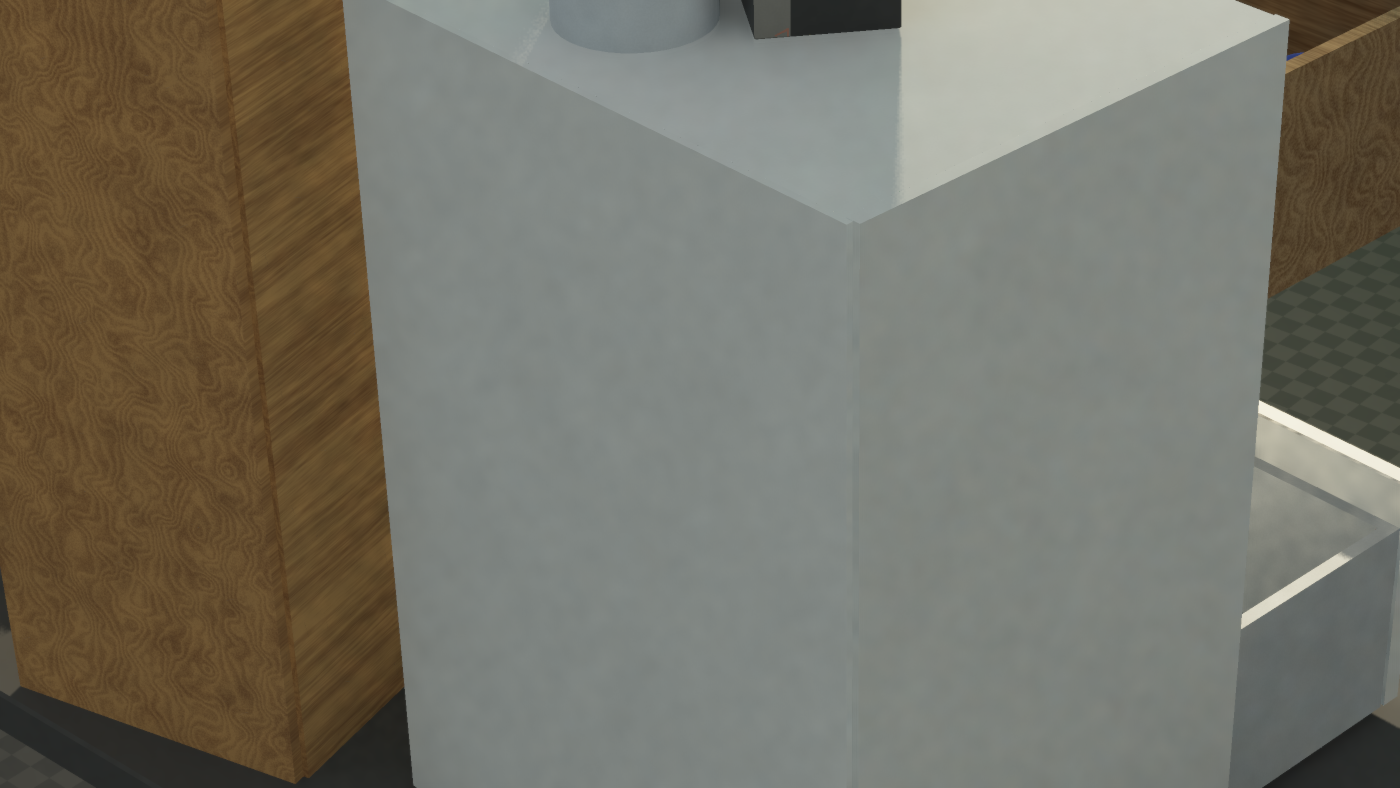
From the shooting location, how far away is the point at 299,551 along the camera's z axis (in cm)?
166.4

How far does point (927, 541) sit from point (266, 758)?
50.2cm

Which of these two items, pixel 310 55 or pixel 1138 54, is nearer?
pixel 1138 54

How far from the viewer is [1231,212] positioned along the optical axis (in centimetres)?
143.7

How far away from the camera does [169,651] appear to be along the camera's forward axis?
1.724 meters

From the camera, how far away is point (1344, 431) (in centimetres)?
317.2

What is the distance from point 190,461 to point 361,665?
174mm

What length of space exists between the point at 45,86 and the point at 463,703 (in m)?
0.376

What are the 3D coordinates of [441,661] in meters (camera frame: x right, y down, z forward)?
(-0.133, 0.137, 1.646)

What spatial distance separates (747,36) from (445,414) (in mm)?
261

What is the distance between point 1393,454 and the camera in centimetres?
313.4

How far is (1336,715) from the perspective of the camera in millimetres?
1716

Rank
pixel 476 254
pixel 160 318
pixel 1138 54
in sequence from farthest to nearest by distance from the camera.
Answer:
pixel 160 318 → pixel 476 254 → pixel 1138 54

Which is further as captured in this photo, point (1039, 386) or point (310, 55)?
point (310, 55)

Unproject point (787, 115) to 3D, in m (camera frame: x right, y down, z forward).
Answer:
(0.037, -0.117, 1.343)

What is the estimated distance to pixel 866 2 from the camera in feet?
4.605

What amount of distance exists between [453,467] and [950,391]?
0.316 meters

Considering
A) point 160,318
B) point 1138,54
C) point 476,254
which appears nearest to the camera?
point 1138,54

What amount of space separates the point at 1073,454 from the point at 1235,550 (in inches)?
6.50

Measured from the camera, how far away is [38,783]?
2746 millimetres

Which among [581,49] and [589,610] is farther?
[589,610]

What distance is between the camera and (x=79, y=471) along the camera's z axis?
1.689 metres

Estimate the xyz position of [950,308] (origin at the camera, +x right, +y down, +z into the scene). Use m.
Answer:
(0.103, -0.035, 1.322)
